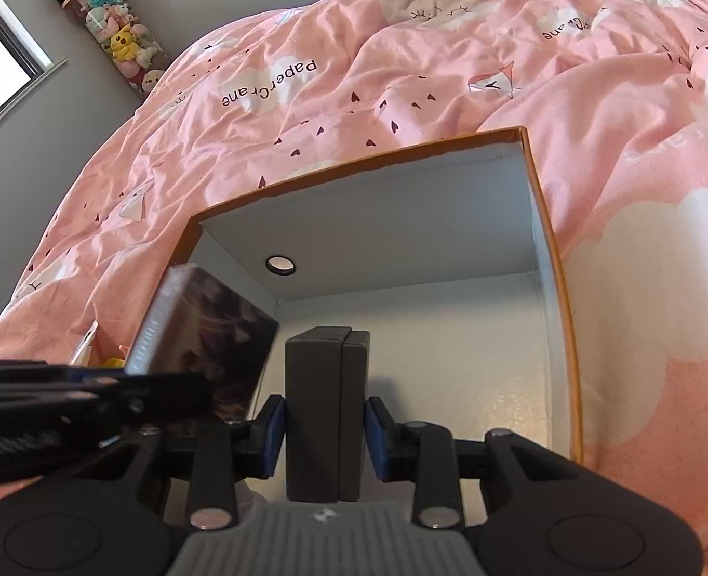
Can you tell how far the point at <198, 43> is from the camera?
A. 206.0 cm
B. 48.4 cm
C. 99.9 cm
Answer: C
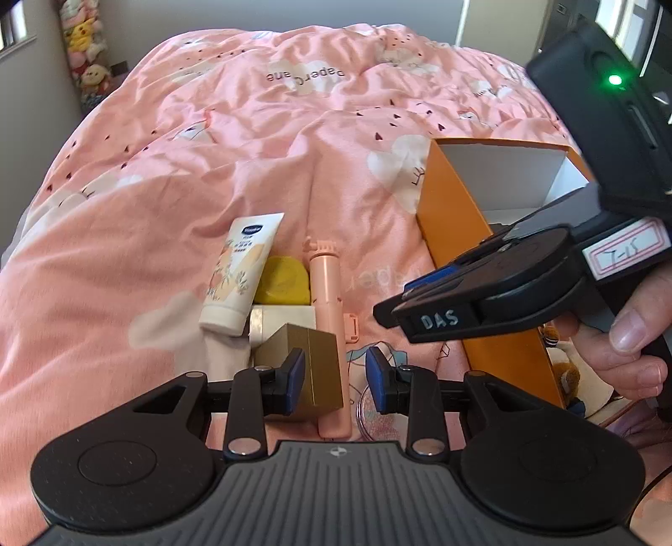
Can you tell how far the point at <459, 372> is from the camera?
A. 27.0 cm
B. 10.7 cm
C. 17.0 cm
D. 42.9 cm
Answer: A
